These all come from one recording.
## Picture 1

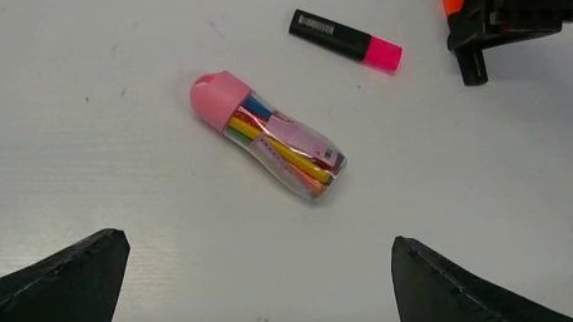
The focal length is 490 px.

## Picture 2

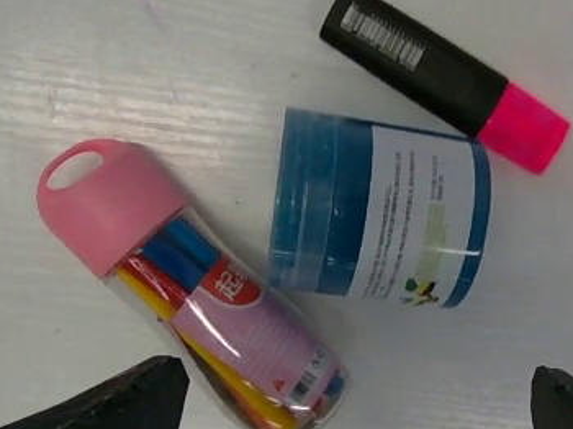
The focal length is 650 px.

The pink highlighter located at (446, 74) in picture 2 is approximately 1 inch in width.
